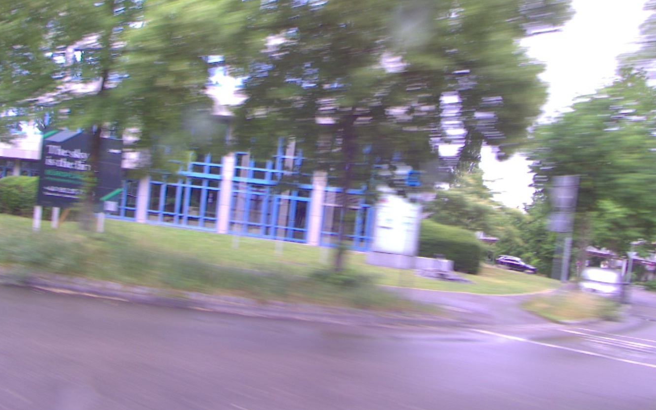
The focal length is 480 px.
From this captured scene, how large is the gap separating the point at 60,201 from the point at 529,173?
18.3 metres

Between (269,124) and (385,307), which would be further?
(269,124)

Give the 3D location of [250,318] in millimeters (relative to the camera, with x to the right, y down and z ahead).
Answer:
(-1427, 2036, 8955)

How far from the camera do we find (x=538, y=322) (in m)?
12.6

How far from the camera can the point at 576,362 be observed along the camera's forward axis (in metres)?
8.11

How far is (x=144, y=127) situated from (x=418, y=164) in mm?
6674

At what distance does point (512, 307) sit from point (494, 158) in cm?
542

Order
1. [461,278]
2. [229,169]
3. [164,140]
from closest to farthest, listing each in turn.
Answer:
[164,140], [461,278], [229,169]

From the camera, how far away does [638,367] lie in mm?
8308

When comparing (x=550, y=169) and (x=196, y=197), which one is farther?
(x=196, y=197)

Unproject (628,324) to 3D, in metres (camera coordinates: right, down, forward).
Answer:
(9.61, 3.68, 14.87)

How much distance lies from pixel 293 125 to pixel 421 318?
16.3 ft

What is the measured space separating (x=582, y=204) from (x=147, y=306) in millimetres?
14655

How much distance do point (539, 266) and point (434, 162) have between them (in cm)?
4778

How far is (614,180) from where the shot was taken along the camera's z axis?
52.9 ft

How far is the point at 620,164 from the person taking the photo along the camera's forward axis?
616 inches

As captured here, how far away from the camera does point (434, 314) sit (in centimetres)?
1077

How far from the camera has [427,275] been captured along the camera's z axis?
20.1 meters

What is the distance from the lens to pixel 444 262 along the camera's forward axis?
20.5m

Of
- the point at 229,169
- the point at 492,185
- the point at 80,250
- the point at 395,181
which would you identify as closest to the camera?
the point at 80,250

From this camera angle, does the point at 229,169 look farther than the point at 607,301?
Yes

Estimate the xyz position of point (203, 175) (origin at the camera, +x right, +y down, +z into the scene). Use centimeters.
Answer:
(-763, -173, 3034)

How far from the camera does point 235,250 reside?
21.3 m
